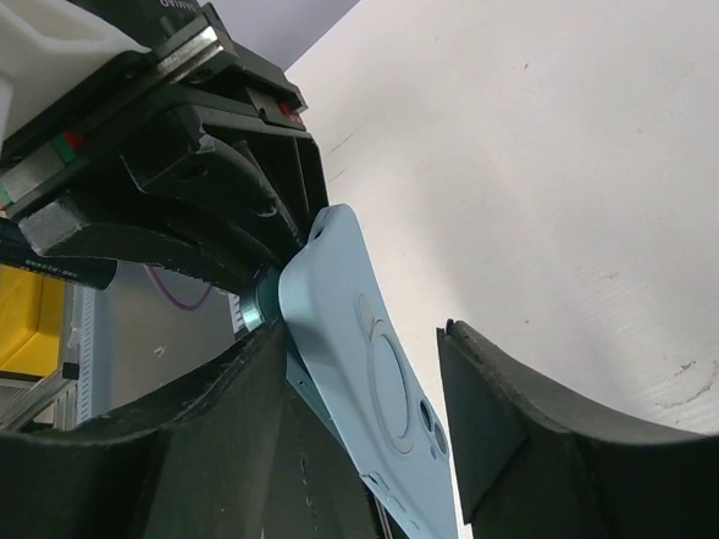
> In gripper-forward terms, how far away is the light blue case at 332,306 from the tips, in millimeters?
8 millimeters.
